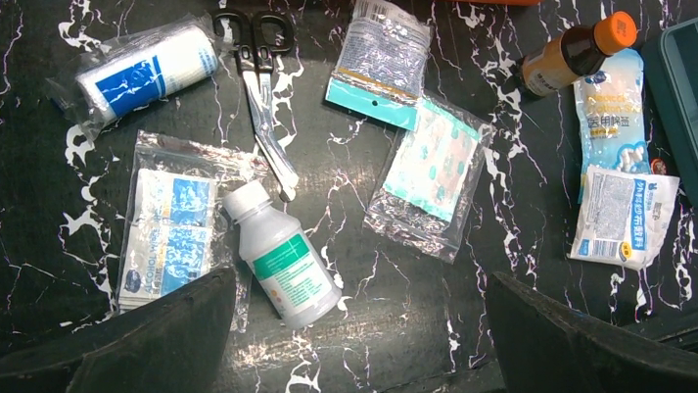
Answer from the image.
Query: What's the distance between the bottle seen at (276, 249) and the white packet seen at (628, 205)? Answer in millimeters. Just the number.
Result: 347
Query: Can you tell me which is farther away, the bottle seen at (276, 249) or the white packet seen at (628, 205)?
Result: white packet
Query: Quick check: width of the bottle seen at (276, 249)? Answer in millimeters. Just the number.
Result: 40
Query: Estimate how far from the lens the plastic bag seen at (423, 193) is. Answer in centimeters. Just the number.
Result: 35.9
